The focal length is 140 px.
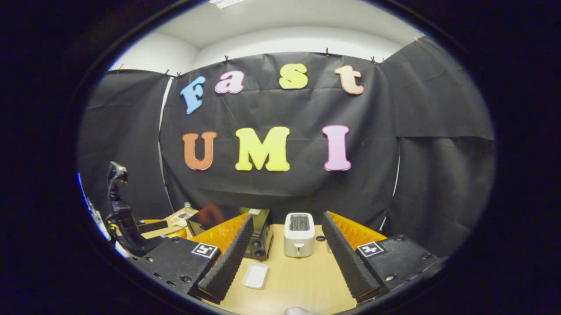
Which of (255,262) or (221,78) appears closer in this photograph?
(255,262)

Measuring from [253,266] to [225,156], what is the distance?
75.2cm

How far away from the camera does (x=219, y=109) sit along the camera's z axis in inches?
34.51

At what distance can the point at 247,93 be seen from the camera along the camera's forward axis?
33.49 inches

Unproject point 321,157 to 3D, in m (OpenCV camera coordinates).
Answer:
(0.226, -0.024, 0.811)

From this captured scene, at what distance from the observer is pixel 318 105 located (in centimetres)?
79.8

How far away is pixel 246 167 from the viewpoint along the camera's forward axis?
876 millimetres

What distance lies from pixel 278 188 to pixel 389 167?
29.86 inches

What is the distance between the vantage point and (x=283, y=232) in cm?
67.8

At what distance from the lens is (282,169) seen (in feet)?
2.775

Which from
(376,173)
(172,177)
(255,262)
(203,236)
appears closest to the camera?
(203,236)

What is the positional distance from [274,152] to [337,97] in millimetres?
571

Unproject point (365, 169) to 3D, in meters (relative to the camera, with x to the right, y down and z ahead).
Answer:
(0.514, 0.061, 0.774)

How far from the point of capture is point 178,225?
61.2 cm

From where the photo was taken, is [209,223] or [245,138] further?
[245,138]

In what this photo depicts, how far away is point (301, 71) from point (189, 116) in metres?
0.911

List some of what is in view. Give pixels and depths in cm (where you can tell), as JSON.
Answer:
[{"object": "white tray", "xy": [255, 275]}, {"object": "toaster", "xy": [299, 234], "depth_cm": 45.6}, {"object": "oven", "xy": [258, 236], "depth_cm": 42.1}]

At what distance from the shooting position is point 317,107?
799 mm
